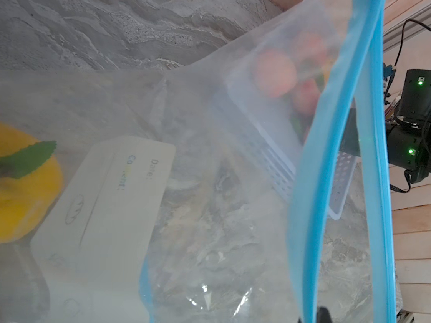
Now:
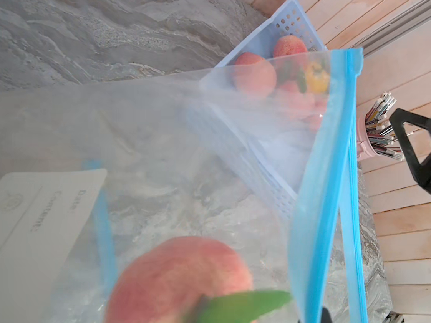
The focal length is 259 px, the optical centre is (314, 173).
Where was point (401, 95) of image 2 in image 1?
hidden
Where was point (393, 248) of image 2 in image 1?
[404, 247]
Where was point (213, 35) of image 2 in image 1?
[234, 31]
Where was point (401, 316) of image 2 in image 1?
[411, 314]
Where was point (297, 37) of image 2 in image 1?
[316, 33]
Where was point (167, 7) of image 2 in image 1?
[192, 3]
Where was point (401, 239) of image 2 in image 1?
[414, 237]
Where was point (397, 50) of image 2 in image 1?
[415, 47]
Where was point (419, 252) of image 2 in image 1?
out of view
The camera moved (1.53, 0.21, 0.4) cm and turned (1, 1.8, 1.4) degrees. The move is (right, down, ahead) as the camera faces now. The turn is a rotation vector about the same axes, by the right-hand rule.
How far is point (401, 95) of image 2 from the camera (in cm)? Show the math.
In image 1: hidden, so can't triangulate
Estimated depth ≈ 68.7 cm
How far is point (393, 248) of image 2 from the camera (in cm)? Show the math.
In image 1: (404, 247)
Lens distortion: small, but non-square pixels can throw off triangulation
Estimated depth ≈ 71.9 cm
